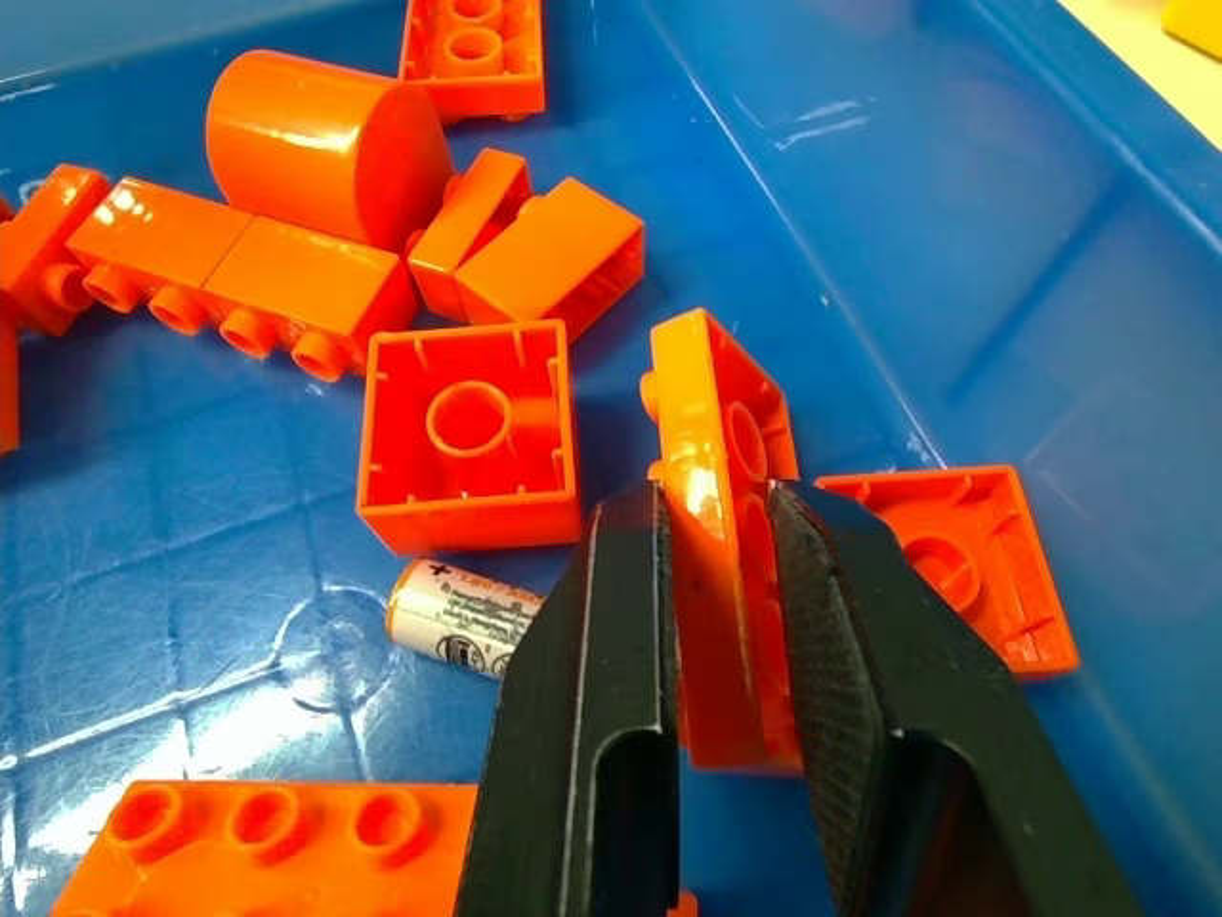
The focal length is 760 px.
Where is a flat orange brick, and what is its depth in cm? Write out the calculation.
Location: (722, 428)
Edge pixels: (711, 317), (745, 768)
Apparent size = sqrt((745 - 711)^2 + (768 - 317)^2) = 452 px
Physical size: about 6.3 cm
Distance = focal length * physical size / apparent size = 760 * 6.3 / 452 = 10.6 cm
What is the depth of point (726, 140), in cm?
16.8
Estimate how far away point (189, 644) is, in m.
0.12
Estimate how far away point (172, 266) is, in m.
0.13
